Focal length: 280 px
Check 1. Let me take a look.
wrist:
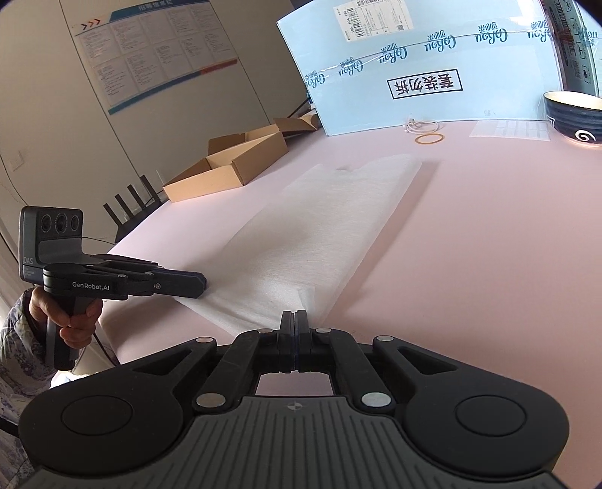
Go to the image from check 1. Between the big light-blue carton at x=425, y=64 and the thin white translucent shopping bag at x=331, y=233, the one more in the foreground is the thin white translucent shopping bag.
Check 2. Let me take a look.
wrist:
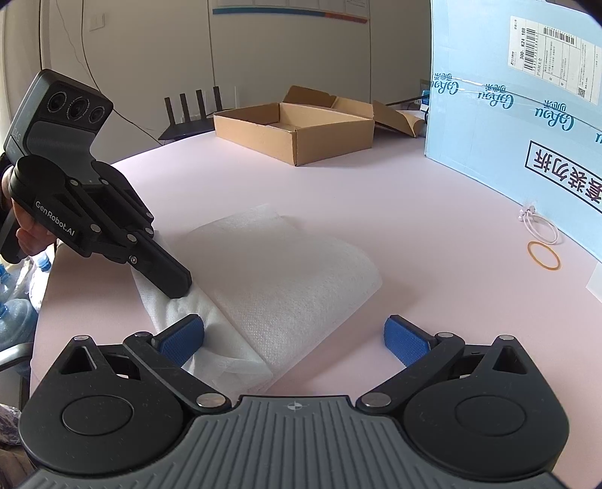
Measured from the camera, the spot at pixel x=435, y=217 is 0.252 m away.
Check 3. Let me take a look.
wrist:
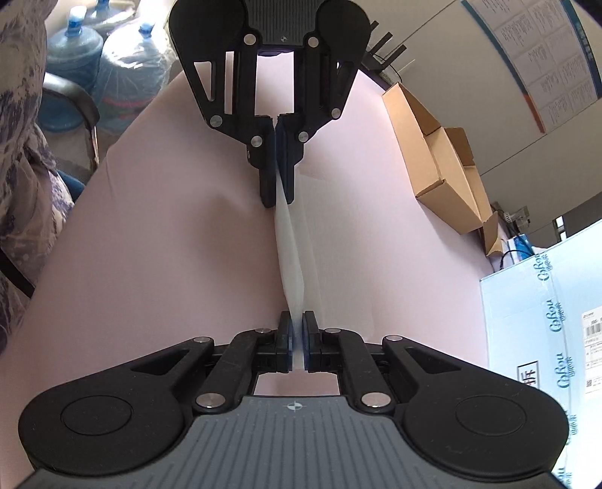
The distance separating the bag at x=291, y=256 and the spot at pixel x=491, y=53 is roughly 1.770 m.
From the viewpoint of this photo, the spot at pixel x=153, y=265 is 0.129 m away.
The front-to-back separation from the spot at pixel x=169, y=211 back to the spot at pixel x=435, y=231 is 0.200 m.
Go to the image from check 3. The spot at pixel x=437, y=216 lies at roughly 0.364 m from the camera.
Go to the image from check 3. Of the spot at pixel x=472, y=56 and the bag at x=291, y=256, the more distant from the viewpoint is the spot at pixel x=472, y=56.
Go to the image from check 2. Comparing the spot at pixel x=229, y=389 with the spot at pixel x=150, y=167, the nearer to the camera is the spot at pixel x=229, y=389.
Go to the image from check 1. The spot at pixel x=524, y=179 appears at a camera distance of 0.183 m.
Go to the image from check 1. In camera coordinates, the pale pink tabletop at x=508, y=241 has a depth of 0.145 m.
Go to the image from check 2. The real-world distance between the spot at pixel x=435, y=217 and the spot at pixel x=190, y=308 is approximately 0.234 m.
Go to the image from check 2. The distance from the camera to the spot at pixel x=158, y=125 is 1.299 m.
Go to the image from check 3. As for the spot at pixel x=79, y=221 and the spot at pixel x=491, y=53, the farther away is the spot at pixel x=491, y=53.
